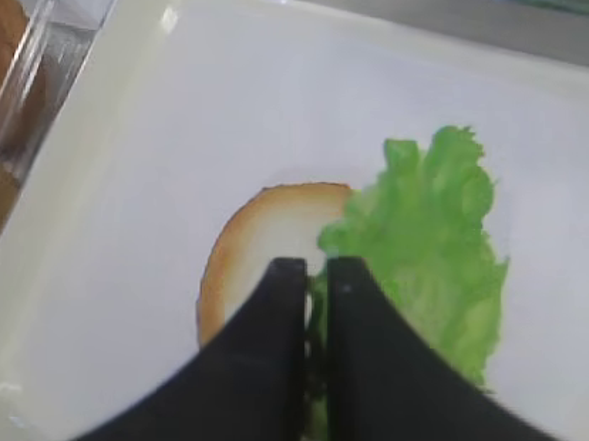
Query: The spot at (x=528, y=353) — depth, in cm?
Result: 23.5 cm
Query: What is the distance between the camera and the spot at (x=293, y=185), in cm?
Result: 27.8 cm
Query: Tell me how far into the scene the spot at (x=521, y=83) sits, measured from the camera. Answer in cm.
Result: 25.8 cm
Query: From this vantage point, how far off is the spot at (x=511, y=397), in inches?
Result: 9.3 in
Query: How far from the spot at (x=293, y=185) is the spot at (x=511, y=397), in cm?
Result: 11.1 cm
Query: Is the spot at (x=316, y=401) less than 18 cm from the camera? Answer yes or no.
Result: yes
